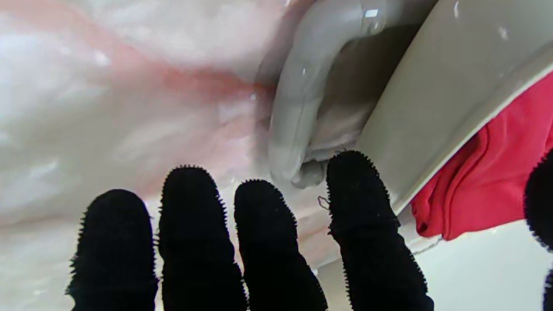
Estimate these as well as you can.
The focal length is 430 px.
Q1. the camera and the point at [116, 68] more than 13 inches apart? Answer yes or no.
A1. No.

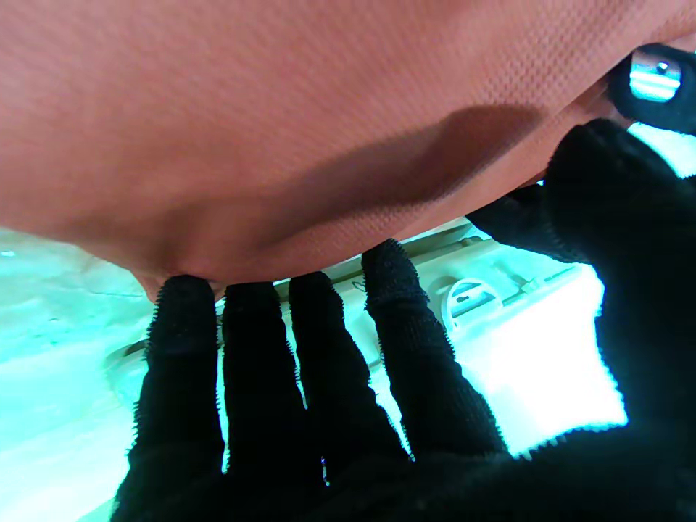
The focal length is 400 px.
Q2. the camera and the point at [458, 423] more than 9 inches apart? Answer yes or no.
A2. No.

